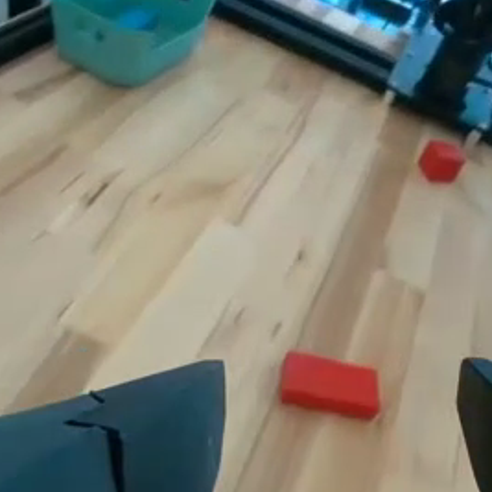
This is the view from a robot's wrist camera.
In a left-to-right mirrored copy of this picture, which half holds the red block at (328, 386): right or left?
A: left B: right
A
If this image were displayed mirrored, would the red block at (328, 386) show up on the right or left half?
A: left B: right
A
